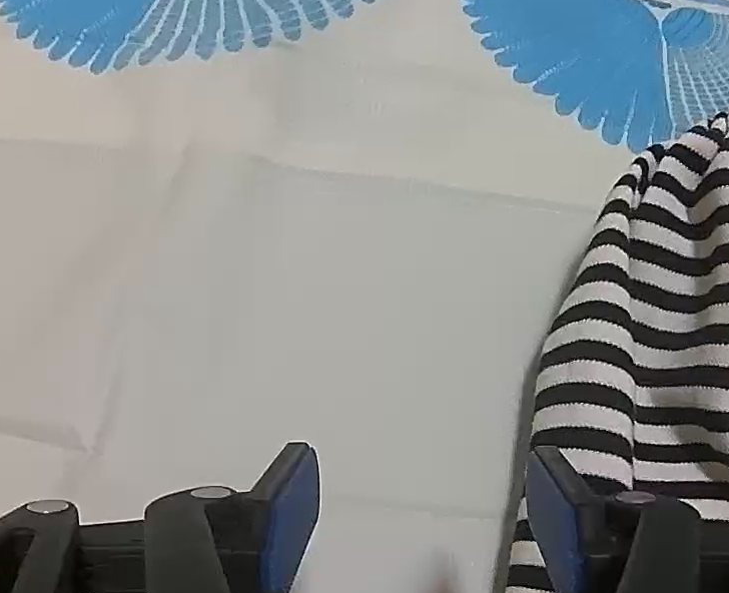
[INFO] pixel (630, 336) depth (centimetres): 25.4
[INFO] pixel (387, 68) depth (centimetres): 36.3
[INFO] pixel (483, 395) depth (centimetres): 28.0
